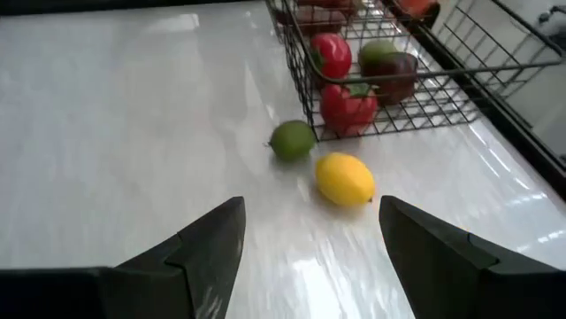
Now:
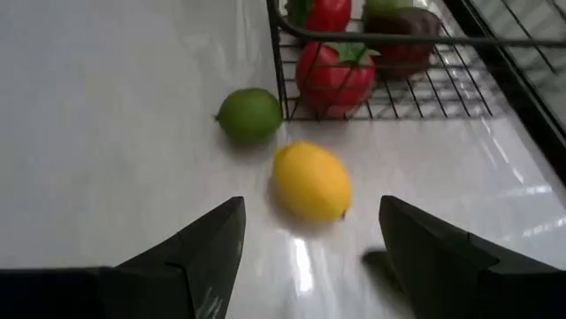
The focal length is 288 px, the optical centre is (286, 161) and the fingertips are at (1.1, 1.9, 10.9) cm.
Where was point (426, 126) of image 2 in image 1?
[420, 134]
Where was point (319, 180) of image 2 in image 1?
[350, 175]
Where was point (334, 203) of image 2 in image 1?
[362, 192]
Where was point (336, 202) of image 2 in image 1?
[363, 191]
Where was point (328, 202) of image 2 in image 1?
[358, 189]
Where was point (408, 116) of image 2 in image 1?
[405, 129]
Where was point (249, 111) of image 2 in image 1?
[292, 136]
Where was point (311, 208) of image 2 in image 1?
[347, 195]
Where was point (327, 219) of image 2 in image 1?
[357, 204]
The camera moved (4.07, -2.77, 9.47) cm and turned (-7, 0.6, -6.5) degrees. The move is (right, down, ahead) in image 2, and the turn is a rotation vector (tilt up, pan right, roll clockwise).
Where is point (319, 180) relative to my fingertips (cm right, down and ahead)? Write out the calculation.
Match in image 1: (350, 175)
Lens distortion: small
With the camera's turn undone = (350, 175) rotated by (7, -0.6, 6.5) degrees = (347, 147)
Parallax in y = 147 − 180 = -33 px
Pixels from centre = 147 − 161 = -14 px
Depth = (focal length × move down − pixels from centre × move ahead) ÷ parallax = (288 × (-2.77) − (-14) × 9.47) ÷ (-33) = (-797.76 − (-132.58)) ÷ (-33) = -665.18 ÷ (-33) = 20.2 cm
Right of the camera = (x − centre x) × depth ÷ focal length = (319 − 286) × 20.2 ÷ 288 = 2.3 cm
Down from the camera = (y − centre y) × depth ÷ focal length = (180 − 161) × 20.2 ÷ 288 = 1.3 cm
Offset = (right, down, depth) − fingertips = (2.3, 1.3, 20.2) − (1.1, 1.9, 10.9) = (1.2, -0.6, 9.3) cm
Between the fingers? no
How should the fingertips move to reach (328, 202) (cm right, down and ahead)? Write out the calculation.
Match in image 1: (358, 189)
Lens distortion: small
With the camera's turn undone = (358, 189) rotated by (7, -0.6, 6.5) degrees = (353, 161)
Parallax in y = 161 − 202 = -41 px
Pixels from centre = 161 − 161 = 0 px
Depth = (focal length × move down − pixels from centre × move ahead) ÷ parallax = (288 × (-2.77) − 0 × 9.47) ÷ (-41) = (-797.76 − 0) ÷ (-41) = -797.76 ÷ (-41) = 19.5 cm
Right of the camera = (x − centre x) × depth ÷ focal length = (328 − 286) × 19.5 ÷ 288 = 2.8 cm
Down from the camera = (y − centre y) × depth ÷ focal length = (202 − 161) × 19.5 ÷ 288 = 2.8 cm
Offset = (right, down, depth) − fingertips = (2.8, 2.8, 19.5) − (1.1, 1.9, 10.9) = (1.7, 0.9, 8.6) cm
Between the fingers? no
